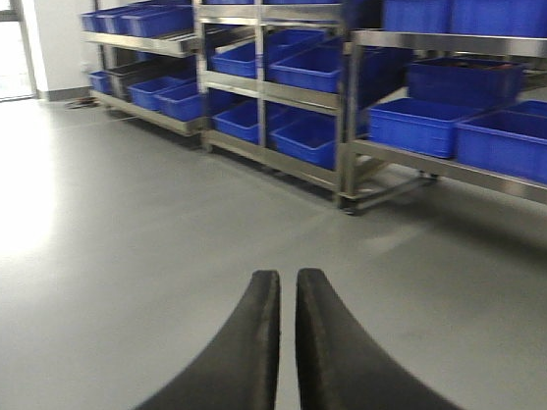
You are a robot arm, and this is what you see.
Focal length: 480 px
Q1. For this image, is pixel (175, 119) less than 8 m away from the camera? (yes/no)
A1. yes

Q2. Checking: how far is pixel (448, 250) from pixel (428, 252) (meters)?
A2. 0.09 m

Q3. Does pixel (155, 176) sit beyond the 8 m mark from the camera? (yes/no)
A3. no

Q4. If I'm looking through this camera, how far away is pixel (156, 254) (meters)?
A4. 2.12 m

